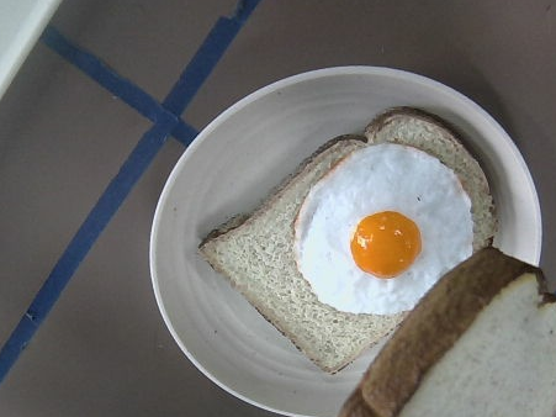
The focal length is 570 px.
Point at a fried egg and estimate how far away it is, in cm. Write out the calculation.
Position in the image: (382, 226)
Endpoints: (312, 290), (448, 169)
Size in pixels = sqrt((448 - 312)^2 + (290 - 169)^2) = 182 px
Actual size: about 9.1 cm
Distance from the camera = focal length * actual size / size in pixels = 570 * 9.1 / 182 = 28.5 cm
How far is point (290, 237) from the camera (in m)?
0.288
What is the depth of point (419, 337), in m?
0.159
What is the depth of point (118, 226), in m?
0.298
